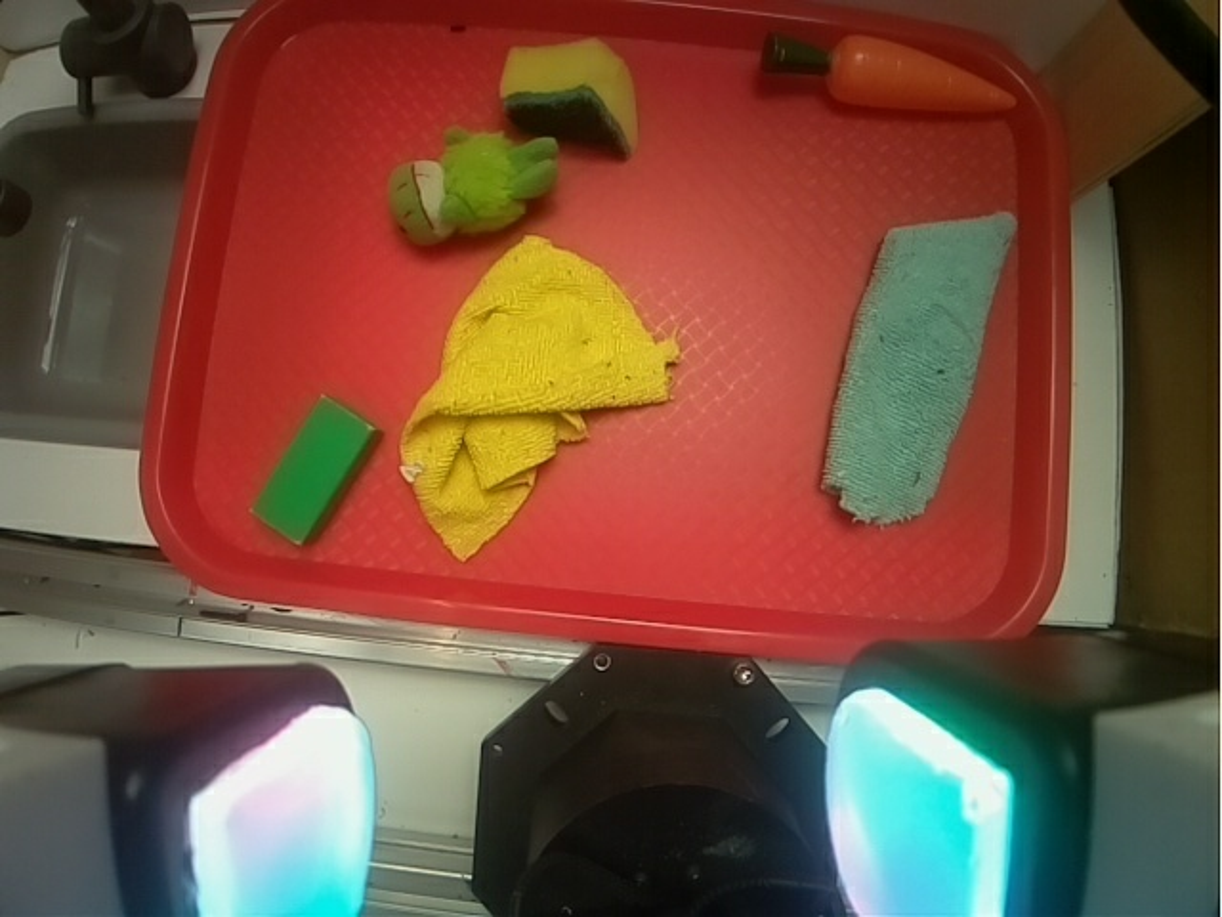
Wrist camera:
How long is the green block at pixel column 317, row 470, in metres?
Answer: 0.063
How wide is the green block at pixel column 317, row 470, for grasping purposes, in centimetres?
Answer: 3.3
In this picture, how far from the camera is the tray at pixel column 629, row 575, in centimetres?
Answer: 28.6
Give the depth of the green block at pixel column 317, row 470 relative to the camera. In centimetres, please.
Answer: 27.9
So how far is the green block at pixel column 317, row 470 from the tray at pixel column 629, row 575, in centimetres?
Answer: 14.7
